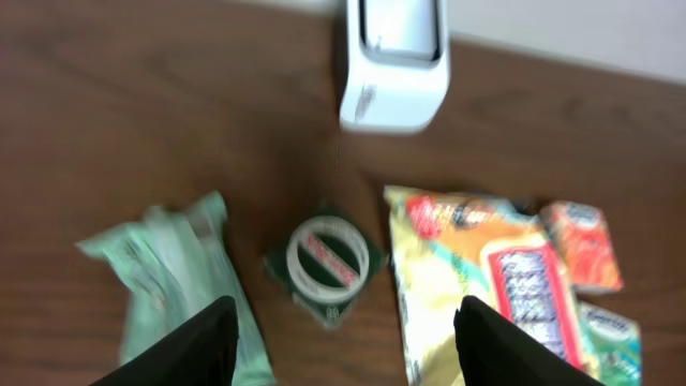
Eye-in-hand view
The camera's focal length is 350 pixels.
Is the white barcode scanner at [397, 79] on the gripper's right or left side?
Confirmed: right.
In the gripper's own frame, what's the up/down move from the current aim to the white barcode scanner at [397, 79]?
It's 3.2 cm up.
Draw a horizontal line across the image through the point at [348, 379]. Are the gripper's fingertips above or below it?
The gripper's fingertips appear above the point at [348, 379] in the image.
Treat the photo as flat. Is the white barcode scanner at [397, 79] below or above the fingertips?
In the photo, the white barcode scanner at [397, 79] is above the fingertips.
